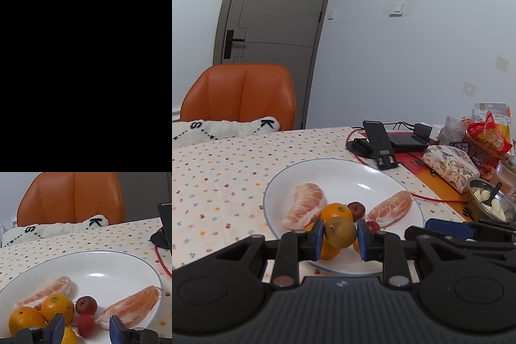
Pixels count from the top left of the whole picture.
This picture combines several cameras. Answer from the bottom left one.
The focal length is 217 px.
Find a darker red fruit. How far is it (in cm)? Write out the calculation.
Pixel: (86, 305)
Endpoints: (75, 305), (97, 305)
Size in the image = 97 - 75 = 22 px
Real size ≈ 2.5 cm
Distance = focal length · real size / size in the image = 217 · 2.5 / 22 = 24.7 cm
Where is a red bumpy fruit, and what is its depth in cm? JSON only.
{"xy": [86, 326], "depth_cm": 21.6}
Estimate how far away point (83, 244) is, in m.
0.459
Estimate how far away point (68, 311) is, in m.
0.235
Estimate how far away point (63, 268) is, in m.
0.326
